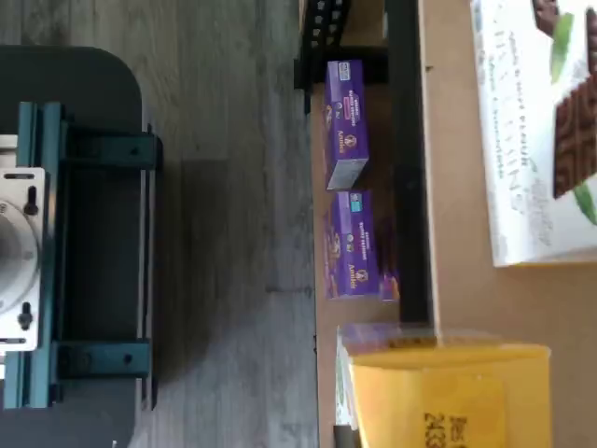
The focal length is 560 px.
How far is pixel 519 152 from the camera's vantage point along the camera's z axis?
253mm

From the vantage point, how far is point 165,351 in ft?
3.257

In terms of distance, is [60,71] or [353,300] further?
[353,300]

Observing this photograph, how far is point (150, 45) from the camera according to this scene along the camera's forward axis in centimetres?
108.0

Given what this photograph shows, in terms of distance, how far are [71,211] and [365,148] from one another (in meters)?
0.386

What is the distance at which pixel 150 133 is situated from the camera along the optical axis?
679 millimetres

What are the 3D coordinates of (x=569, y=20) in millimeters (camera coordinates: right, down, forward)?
(97, -79, 208)

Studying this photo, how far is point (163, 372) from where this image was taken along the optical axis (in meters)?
0.987

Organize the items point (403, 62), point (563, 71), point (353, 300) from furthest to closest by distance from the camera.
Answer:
point (353, 300) → point (403, 62) → point (563, 71)

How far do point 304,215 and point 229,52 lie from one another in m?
0.348

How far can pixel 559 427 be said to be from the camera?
0.926 feet

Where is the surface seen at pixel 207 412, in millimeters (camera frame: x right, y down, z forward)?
(-172, 309, 982)

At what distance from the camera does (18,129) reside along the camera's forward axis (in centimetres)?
68.6

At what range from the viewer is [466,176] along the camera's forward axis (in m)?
0.297

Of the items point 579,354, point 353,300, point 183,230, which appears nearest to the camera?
point 579,354

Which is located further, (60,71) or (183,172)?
(183,172)

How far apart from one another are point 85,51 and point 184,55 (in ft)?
1.283

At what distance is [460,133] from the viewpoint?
11.82 inches

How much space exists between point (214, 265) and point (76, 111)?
40.3 cm

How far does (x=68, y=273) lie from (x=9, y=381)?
0.138 meters

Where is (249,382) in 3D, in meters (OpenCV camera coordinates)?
(-0.101, 0.261, 0.995)
